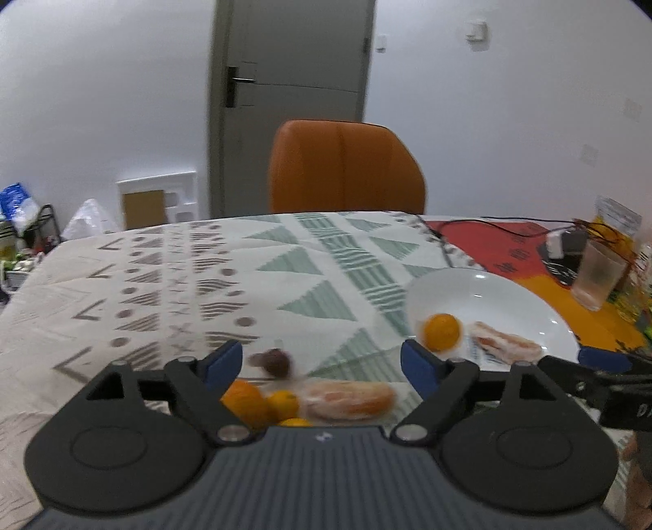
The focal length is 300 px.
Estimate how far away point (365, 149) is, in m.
0.806
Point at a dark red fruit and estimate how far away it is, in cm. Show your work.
Location: (273, 362)
Edges: (259, 352), (292, 374)
Size in the image = √((292 − 259)² + (374 − 352)²) = 40 px
Real size ≈ 3.2 cm
Depth = focal length × real size ÷ size in the image = 300 × 3.2 ÷ 40 = 24.0 cm
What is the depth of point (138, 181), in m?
1.347
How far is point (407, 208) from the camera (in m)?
0.852
